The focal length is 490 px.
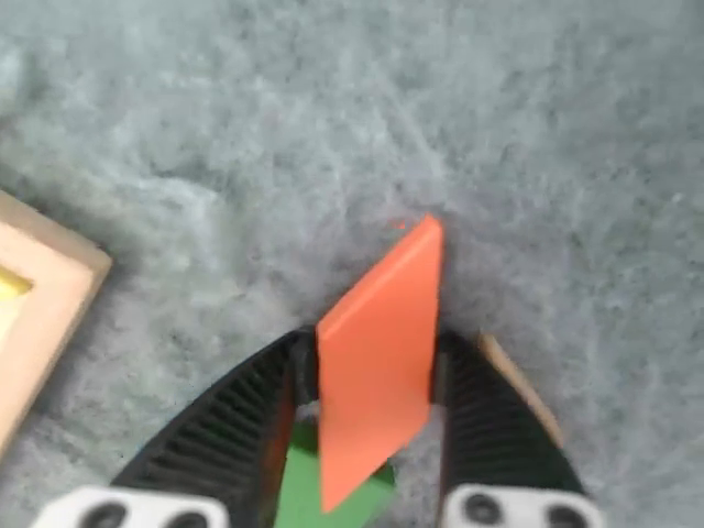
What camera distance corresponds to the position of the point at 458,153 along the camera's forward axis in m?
0.102

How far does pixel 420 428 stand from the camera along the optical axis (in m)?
0.122

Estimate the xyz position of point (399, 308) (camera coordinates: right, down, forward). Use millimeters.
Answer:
(8, 10, 109)

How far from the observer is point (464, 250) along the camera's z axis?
0.112 m

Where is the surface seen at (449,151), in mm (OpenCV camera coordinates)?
(18, -23, 102)

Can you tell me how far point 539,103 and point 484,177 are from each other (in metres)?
0.017

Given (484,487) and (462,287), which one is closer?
(484,487)

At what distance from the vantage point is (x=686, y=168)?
10.3cm

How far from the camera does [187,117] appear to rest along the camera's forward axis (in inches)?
3.86

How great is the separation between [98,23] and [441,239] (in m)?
0.079

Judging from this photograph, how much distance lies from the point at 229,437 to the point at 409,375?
0.044 meters

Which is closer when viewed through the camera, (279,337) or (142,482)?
(142,482)

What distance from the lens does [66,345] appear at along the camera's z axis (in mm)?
122

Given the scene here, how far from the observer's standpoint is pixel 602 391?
0.128 meters

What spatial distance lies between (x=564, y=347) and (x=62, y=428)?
5.21 inches

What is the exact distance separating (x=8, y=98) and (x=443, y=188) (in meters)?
0.088

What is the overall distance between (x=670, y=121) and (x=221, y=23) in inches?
3.46

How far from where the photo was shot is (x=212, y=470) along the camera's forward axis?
8.3 centimetres

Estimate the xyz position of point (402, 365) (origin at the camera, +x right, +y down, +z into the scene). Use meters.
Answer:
(0.009, 0.023, 0.115)

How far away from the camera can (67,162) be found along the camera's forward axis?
101 millimetres
